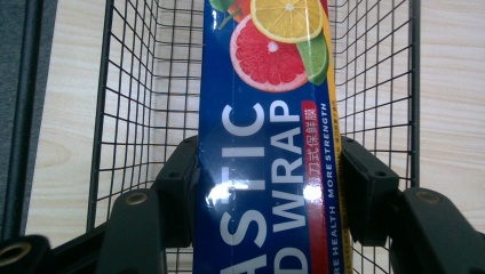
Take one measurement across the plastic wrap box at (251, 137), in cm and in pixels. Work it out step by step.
True span ≈ 4.8 cm
Endpoints: (199, 137), (340, 137)
Apparent span = 340 - 199 = 141 px
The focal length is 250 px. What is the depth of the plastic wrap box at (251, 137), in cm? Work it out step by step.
Depth = focal length · true span / apparent span = 250 · 4.8 / 141 = 8.5 cm
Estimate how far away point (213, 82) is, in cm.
8.7
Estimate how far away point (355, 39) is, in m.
0.203
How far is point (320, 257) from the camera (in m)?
0.076
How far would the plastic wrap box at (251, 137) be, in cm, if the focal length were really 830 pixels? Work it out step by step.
Depth = focal length · true span / apparent span = 830 · 4.8 / 141 = 28.3 cm
